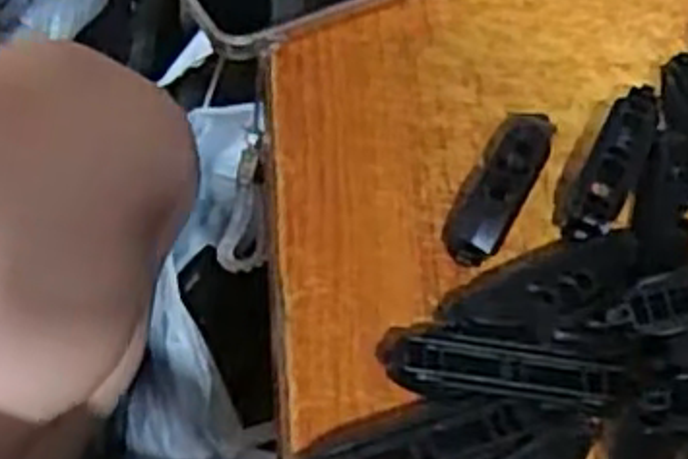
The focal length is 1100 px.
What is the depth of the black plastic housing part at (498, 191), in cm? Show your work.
Edges: (537, 113), (455, 264)
Actual span ≈ 6.6 cm
Span in pixels = sqrt((537 - 455)^2 + (264 - 113)^2) = 172 px
Distance from the camera = focal length * actual span / span in pixels = 1100 * 6.6 / 172 = 42.2 cm
